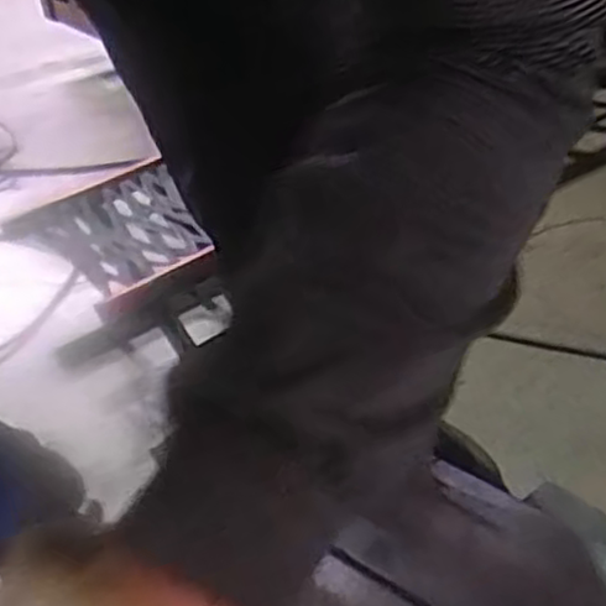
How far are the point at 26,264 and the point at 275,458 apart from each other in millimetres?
1236

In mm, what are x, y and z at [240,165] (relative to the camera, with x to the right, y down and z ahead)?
(-40, -91, 574)

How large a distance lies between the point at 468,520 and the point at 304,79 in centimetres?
39.3

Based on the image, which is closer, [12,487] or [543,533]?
[12,487]

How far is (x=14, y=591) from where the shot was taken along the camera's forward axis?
217 millimetres

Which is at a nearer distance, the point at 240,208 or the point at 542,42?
the point at 542,42

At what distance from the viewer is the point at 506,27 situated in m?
0.275

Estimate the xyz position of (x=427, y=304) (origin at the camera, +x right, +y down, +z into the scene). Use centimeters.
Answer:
(3.9, 0.1, 26.4)

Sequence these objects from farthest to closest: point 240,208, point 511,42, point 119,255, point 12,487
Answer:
point 119,255
point 240,208
point 12,487
point 511,42

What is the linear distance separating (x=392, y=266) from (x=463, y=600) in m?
0.482

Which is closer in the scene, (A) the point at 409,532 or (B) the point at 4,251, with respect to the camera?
(A) the point at 409,532

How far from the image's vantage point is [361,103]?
0.293m

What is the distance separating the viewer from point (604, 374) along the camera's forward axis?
109.0 centimetres

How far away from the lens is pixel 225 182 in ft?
1.892

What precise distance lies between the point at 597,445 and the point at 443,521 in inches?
13.64

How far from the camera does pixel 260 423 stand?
249mm

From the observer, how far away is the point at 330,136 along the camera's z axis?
299 mm

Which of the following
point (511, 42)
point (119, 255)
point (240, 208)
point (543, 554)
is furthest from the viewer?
point (119, 255)

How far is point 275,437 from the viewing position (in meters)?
0.246

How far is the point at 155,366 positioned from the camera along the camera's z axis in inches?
45.05

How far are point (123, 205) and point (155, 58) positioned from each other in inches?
19.75

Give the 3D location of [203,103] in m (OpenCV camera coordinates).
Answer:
(-0.065, -0.132, 0.578)

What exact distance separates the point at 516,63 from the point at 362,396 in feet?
0.402
